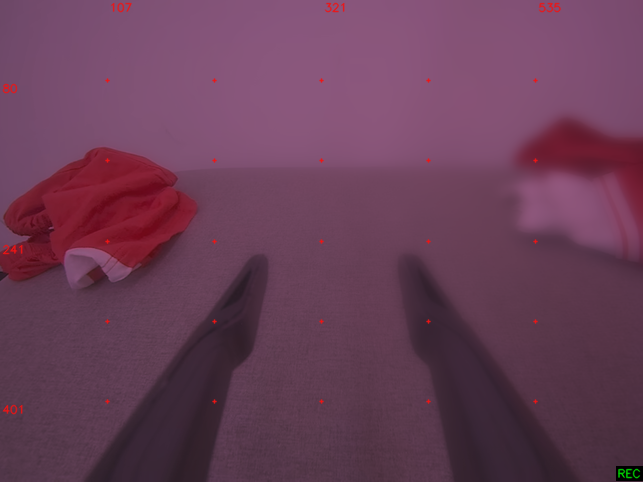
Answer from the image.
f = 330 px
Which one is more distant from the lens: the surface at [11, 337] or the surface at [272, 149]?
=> That would be the surface at [272, 149].
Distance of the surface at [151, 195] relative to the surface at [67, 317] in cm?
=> Around 16 centimetres.
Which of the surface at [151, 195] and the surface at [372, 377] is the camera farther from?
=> The surface at [151, 195] lies farther out.
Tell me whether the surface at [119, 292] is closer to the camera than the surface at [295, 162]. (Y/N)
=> Y
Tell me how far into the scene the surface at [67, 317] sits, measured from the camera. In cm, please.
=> Somewhere near 25 centimetres.
